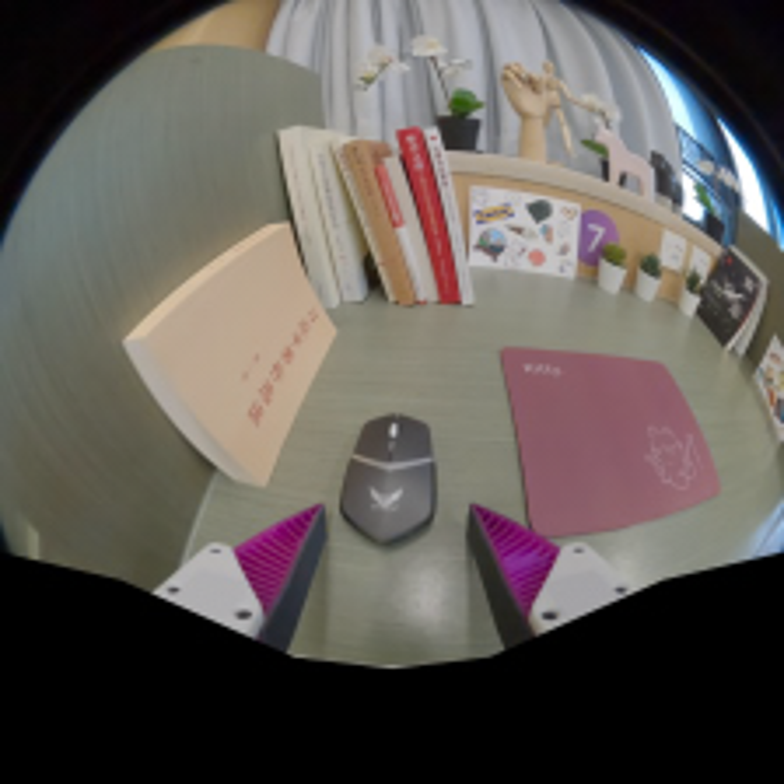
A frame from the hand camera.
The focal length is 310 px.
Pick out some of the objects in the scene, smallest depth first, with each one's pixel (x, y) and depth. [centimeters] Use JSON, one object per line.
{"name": "black computer mouse", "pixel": [390, 491], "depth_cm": 18.9}
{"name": "beige book", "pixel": [232, 351], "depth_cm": 20.5}
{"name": "dark red mouse pad", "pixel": [607, 442], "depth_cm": 22.6}
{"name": "white book", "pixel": [432, 138], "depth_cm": 25.3}
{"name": "red book", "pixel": [411, 141], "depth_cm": 25.9}
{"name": "brown book", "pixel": [362, 155], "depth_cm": 27.1}
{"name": "white book", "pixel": [397, 176], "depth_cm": 29.6}
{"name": "white book", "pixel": [306, 211], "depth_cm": 32.1}
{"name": "white book", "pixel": [348, 243], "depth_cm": 36.4}
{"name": "small potted plant", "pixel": [614, 257], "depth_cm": 41.6}
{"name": "purple round sign", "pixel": [596, 229], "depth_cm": 42.0}
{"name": "sticker sheet", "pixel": [509, 229], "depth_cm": 45.8}

